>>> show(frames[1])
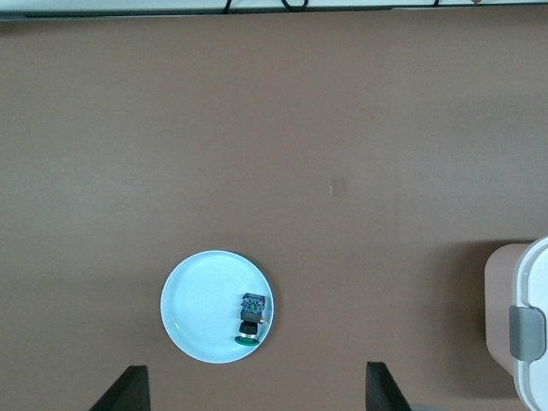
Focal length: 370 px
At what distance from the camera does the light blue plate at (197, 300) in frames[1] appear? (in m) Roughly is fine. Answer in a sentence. The light blue plate at (197, 300) in frames[1] has a depth from the camera of 0.61 metres.
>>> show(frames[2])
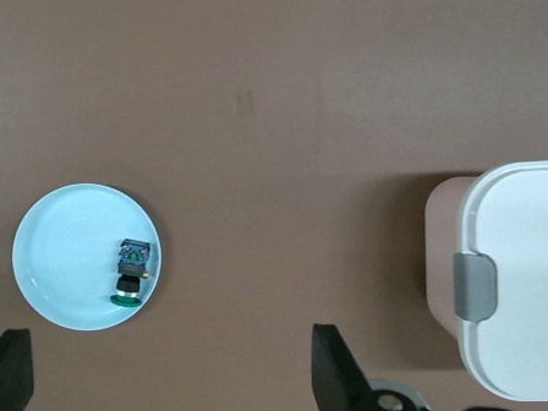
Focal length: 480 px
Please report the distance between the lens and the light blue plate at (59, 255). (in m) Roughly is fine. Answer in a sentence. The depth at the light blue plate at (59, 255) is 0.60 metres.
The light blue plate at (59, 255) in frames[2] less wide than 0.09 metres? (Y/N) N
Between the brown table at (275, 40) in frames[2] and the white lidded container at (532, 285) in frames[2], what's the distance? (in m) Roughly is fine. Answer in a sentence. In the real scene, the brown table at (275, 40) in frames[2] and the white lidded container at (532, 285) in frames[2] are separated by 0.39 metres, point to point.
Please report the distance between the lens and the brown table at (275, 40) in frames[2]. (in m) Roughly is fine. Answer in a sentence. In camera coordinates, the brown table at (275, 40) in frames[2] has a depth of 0.61 metres.
